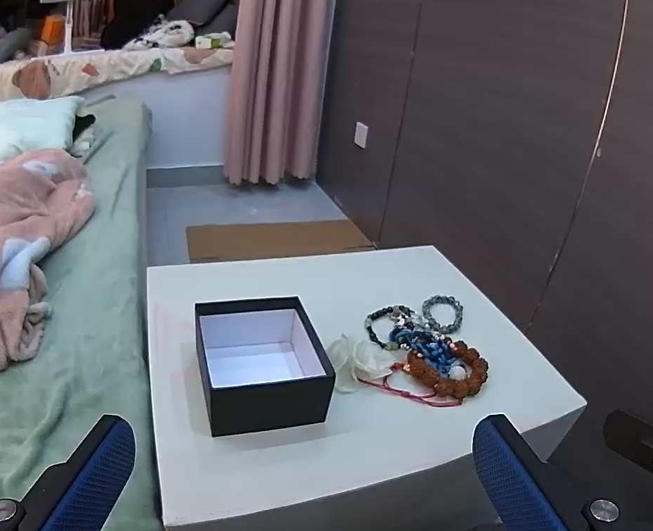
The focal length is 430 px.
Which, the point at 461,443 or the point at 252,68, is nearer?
the point at 461,443

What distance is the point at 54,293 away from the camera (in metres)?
0.470

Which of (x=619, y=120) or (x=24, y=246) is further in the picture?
(x=619, y=120)

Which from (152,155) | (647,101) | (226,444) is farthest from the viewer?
(152,155)

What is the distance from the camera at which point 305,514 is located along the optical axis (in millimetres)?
305

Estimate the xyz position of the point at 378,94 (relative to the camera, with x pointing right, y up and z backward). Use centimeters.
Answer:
(19.6, 62.5, -149.8)

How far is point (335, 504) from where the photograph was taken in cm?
31.0

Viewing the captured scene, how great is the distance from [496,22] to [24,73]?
5.816 ft

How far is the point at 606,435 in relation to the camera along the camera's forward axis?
15.7 centimetres

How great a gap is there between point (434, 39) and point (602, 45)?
59.8 cm

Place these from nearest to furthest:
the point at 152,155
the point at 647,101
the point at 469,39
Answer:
the point at 647,101 → the point at 469,39 → the point at 152,155

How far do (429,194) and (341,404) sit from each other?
997 millimetres

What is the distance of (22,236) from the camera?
475 millimetres

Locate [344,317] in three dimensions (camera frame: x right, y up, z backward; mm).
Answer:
(21, -62, -511)

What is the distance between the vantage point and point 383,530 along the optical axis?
382 millimetres

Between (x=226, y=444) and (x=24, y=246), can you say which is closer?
(x=226, y=444)

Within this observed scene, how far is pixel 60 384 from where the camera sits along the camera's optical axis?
13.59 inches

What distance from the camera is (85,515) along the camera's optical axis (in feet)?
0.246

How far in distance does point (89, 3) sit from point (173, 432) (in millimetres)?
2551

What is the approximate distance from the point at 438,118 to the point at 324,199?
0.877m

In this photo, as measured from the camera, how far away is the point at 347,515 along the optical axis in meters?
0.332

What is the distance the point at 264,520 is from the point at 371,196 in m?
1.430

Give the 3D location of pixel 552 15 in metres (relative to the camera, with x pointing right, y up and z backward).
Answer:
(0.503, 0.555, -0.748)
